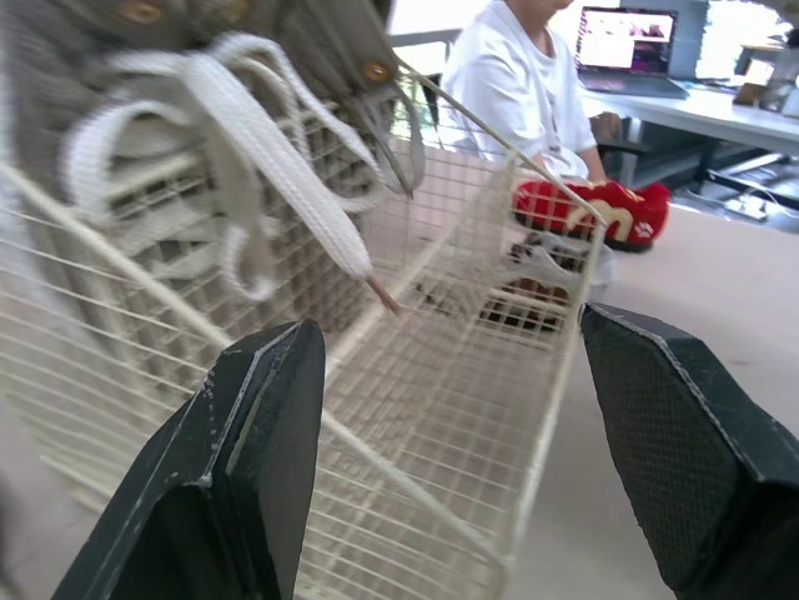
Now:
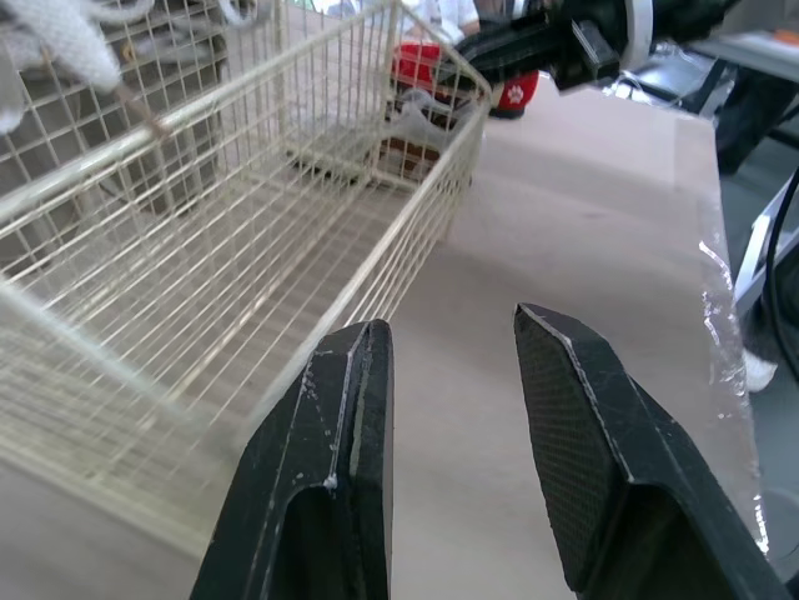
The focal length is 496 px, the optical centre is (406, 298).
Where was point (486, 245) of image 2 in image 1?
hidden
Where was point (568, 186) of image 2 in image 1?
[709, 327]
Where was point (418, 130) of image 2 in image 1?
[548, 272]
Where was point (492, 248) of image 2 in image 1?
hidden
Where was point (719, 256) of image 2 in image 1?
out of view
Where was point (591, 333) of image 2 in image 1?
on the gripper
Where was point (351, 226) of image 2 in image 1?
[479, 367]
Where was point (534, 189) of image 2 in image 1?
hidden
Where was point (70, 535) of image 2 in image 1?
out of view
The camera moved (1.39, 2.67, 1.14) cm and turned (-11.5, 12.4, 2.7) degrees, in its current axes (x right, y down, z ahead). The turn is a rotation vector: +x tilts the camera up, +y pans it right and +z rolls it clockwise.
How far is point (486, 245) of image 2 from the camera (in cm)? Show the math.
In image 1: hidden, so can't triangulate
Depth ≈ 36.0 cm
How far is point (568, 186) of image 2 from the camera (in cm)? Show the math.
In image 1: (709, 327)
Lens distortion: small
Corrected for the turn = (709, 327) rotated by (11.5, -12.4, -2.7) degrees = (578, 218)
Parallax in y = 218 − 186 = 32 px
Pixels from centre = 218 − 298 = -80 px
Depth = (focal length × move down − pixels from centre × move ahead) / parallax = (496 × 2.67 − (-80) × 1.14) / 32 = (1324.32 − (-91.2)) / 32 = 1415.52 / 32 = 44.2 cm
